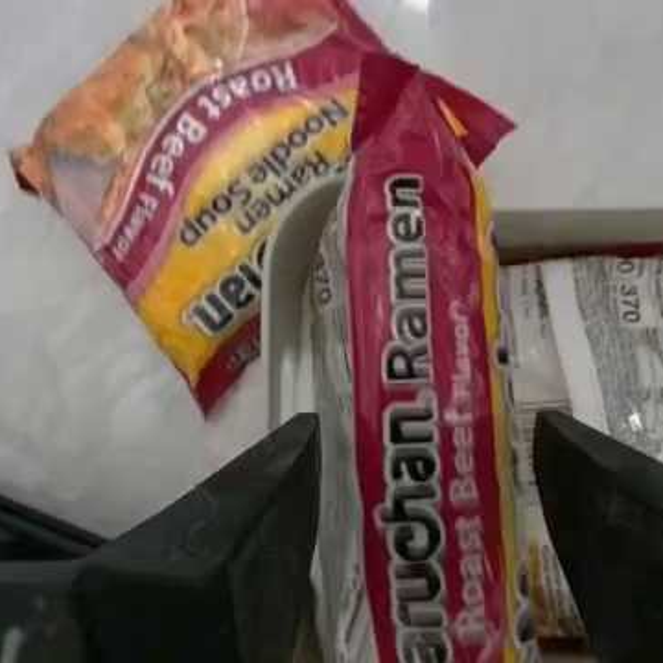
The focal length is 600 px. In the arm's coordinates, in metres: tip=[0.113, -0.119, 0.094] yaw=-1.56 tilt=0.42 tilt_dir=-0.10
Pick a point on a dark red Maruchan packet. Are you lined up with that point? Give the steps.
Dark red Maruchan packet: pixel (411, 459)
Where the gripper would land: (426, 440)
Offset right in the image ≈ -0.004 m
Offset up in the image ≈ -0.002 m
Image right, in the arm's axes = (cos(yaw), sin(yaw)) = (cos(-1.56), sin(-1.56)) = (0.011, -1.000)
Image up, in the arm's axes = (-sin(yaw), cos(yaw)) = (1.000, 0.011)
Move = offset right × image right + offset up × image up = -0.004 × (0.011, -1.000) + (-0.002) × (1.000, 0.011) = (-0.002, 0.004) m
New position = tip + move = (0.113, -0.119) + (-0.002, 0.004) = (0.111, -0.115) m
Length of the move = √((-0.002)² + 0.004²) = 0.004 m
Lined up (within 0.02 m)? 0.004 < 0.02, so yes
